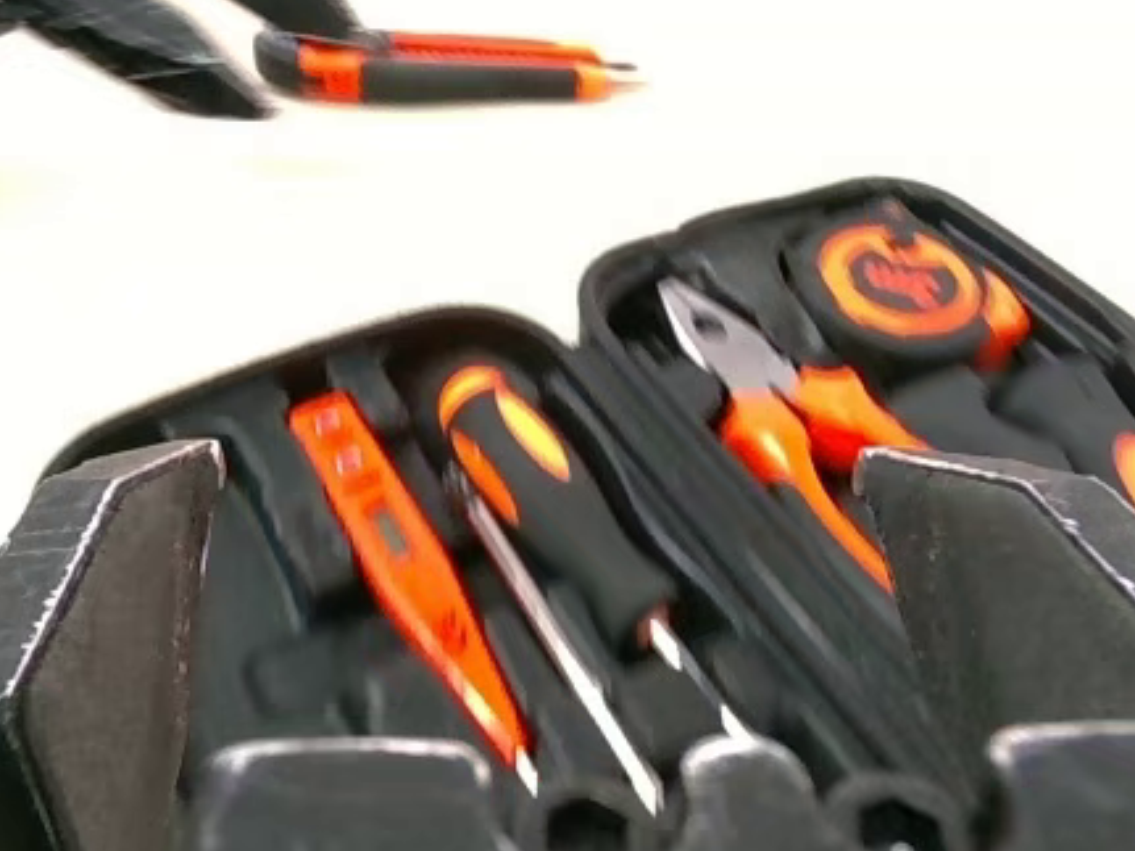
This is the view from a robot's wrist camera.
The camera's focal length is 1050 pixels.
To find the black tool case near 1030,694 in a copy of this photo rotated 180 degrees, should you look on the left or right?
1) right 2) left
2
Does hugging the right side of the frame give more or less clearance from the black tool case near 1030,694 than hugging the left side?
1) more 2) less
2
